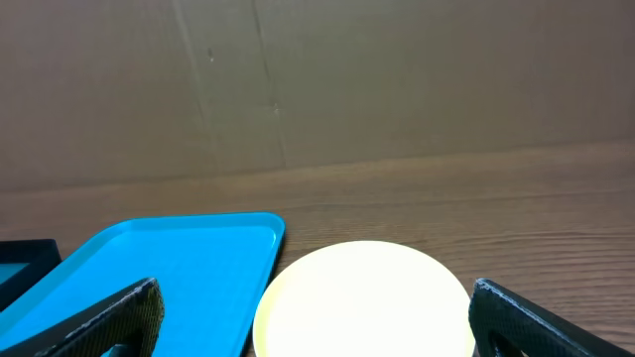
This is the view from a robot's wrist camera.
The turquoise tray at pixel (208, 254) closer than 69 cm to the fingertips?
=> yes
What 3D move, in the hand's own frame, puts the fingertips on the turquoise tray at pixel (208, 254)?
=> left 14.3 cm, down 19.9 cm, forward 27.3 cm
